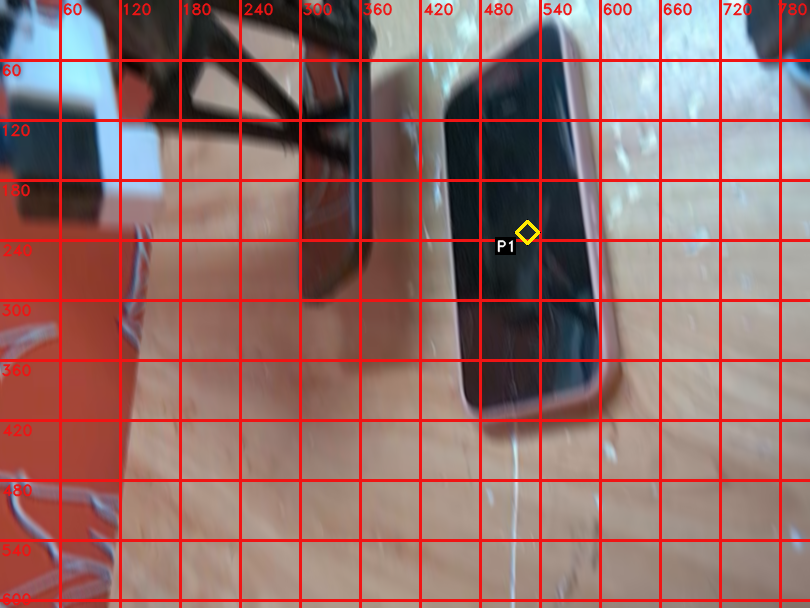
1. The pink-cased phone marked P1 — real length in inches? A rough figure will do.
About 6 in
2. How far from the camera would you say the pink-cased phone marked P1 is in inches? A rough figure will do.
About 9 in
